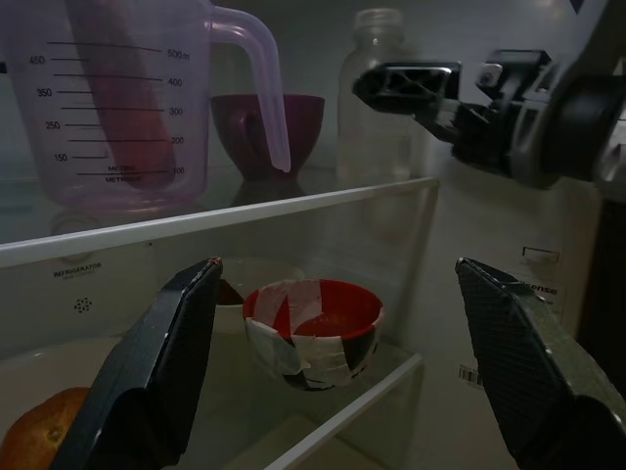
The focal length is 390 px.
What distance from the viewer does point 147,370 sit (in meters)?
0.07

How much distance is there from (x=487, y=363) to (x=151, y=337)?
0.07 m

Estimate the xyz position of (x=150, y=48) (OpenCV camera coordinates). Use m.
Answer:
(-0.079, -0.090, 0.188)

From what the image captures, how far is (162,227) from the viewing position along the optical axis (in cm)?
17.8

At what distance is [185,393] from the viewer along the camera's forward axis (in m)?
0.08

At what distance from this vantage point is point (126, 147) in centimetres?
19.4

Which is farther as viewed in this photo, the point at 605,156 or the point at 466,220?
the point at 466,220

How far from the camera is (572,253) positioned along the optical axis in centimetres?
28.9

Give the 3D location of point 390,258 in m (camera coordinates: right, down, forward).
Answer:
(0.080, 0.023, 0.403)

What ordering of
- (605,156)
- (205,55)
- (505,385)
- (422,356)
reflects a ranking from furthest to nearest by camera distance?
(422,356) > (205,55) > (605,156) > (505,385)

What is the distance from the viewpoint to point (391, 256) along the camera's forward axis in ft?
1.32

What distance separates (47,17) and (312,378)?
0.912 feet

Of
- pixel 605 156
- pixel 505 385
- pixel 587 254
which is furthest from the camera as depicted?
pixel 587 254

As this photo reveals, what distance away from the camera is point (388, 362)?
40.6 centimetres

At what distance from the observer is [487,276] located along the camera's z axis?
0.09m

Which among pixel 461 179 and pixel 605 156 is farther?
pixel 461 179

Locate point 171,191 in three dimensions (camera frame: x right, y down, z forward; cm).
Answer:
(-7.8, -2.4, 21.7)

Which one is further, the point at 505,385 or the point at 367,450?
the point at 367,450

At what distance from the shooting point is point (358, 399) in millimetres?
334

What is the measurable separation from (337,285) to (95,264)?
10.38 inches

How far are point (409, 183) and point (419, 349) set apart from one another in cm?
17.6

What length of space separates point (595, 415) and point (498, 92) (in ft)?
0.57

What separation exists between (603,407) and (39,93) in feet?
0.73
